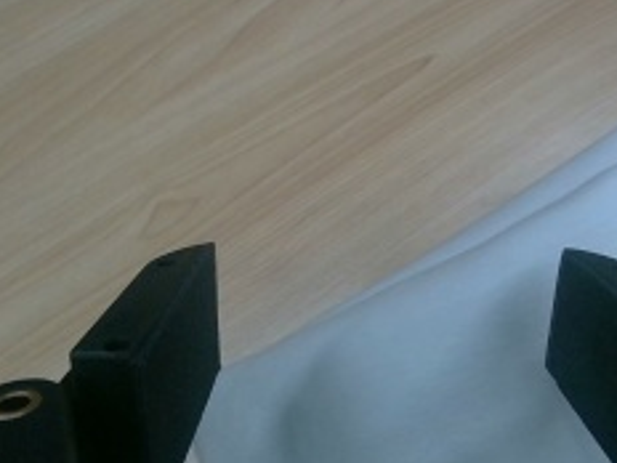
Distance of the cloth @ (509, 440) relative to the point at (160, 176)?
roughly 5.3 inches
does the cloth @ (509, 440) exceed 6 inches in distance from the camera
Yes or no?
no
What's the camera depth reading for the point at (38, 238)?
roughly 7.5 inches
